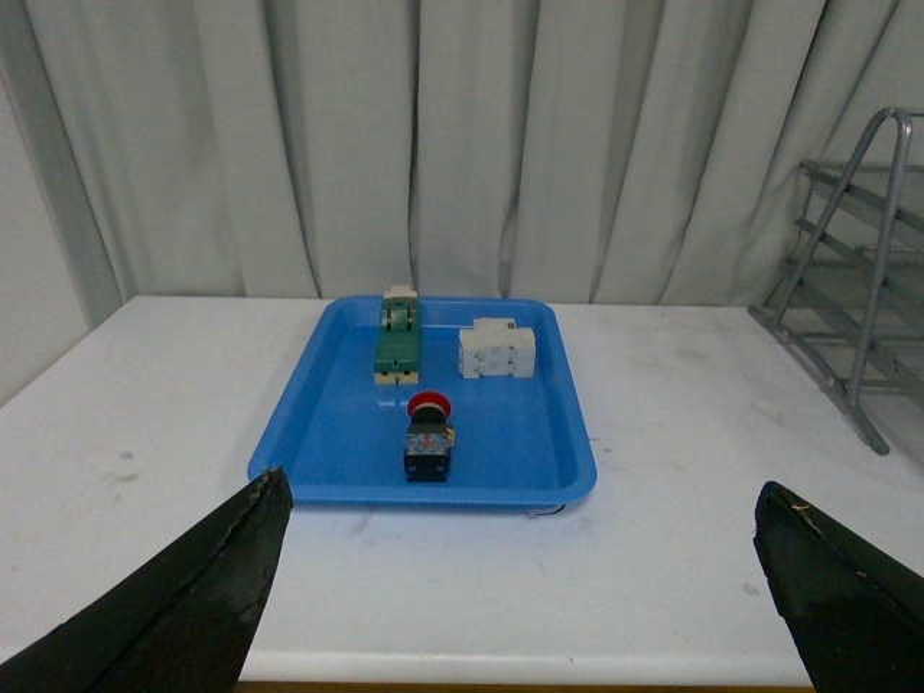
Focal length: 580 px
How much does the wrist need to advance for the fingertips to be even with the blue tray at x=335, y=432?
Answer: About 0.332 metres
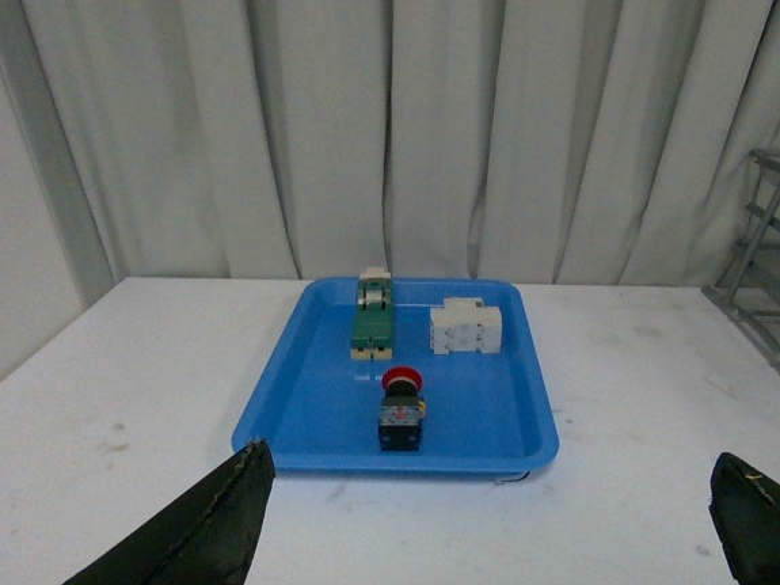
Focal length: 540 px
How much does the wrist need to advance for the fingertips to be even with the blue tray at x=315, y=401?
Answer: About 0.341 metres
